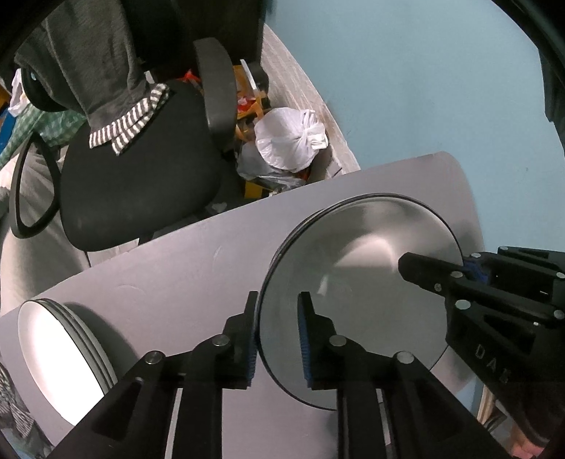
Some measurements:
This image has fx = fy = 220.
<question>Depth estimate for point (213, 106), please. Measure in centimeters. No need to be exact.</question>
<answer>26 cm from the camera.</answer>
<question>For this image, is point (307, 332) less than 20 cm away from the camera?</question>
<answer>Yes.</answer>
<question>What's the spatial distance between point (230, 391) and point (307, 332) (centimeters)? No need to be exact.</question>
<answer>Straight line: 15 cm.</answer>
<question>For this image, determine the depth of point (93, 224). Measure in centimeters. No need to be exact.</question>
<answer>Roughly 36 cm from the viewpoint.</answer>
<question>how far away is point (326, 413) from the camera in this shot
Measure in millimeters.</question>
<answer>Its depth is about 174 mm.</answer>
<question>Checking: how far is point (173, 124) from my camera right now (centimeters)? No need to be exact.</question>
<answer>That's 41 cm.</answer>
